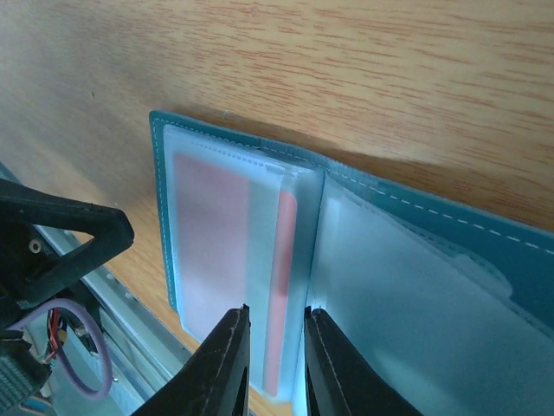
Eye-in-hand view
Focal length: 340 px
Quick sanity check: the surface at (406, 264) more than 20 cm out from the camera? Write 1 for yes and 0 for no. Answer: 0
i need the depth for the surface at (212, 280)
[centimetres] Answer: Approximately 12.9 cm
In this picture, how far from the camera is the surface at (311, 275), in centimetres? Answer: Approximately 10.2 cm
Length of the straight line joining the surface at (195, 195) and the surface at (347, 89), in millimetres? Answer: Approximately 63 mm
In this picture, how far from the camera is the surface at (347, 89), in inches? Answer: Approximately 3.3 in
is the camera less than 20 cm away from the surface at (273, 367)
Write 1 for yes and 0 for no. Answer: 1
